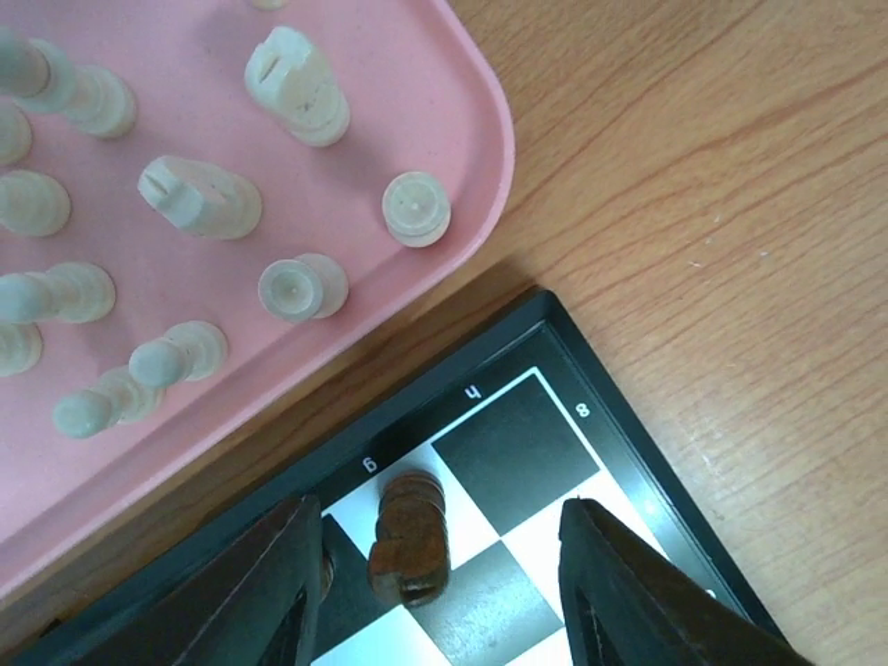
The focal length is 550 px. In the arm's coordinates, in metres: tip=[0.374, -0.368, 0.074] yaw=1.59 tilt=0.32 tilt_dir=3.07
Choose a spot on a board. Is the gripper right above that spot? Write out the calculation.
Board: pixel (519, 422)
Spot straight below the gripper: (438, 452)
Offset right in the image ≈ 0.021 m
Offset up in the image ≈ 0.008 m
Image right, in the arm's axes = (cos(yaw), sin(yaw)) = (cos(1.59), sin(1.59)) = (-0.019, 1.000)
Image up, in the arm's axes = (-sin(yaw), cos(yaw)) = (-1.000, -0.019)
Move = offset right * image right + offset up * image up = 0.021 * (-0.019, 1.000) + 0.008 * (-1.000, -0.019) = (-0.008, 0.021) m
New position = tip + move = (0.374, -0.368) + (-0.008, 0.021) = (0.366, -0.347) m
Length of the move = sqrt((-0.008)^2 + 0.021^2) = 0.022 m
Lined up (within 0.02 m)? 0.022 >= 0.02, so no
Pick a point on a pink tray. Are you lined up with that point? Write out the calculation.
Pink tray: pixel (430, 111)
Spot straight below the gripper: (438, 452)
Offset right in the image ≈ 0.000 m
Offset up in the image ≈ 0.086 m
Image right, in the arm's axes = (cos(yaw), sin(yaw)) = (cos(1.59), sin(1.59)) = (-0.019, 1.000)
Image up, in the arm's axes = (-sin(yaw), cos(yaw)) = (-1.000, -0.019)
Move = offset right * image right + offset up * image up = 0.000 * (-0.019, 1.000) + 0.086 * (-1.000, -0.019) = (-0.086, -0.002) m
New position = tip + move = (0.374, -0.368) + (-0.086, -0.002) = (0.288, -0.370) m
Length of the move = sqrt((-0.086)^2 + (-0.002)^2) = 0.086 m
Lined up (within 0.02 m)? 0.086 >= 0.02, so no
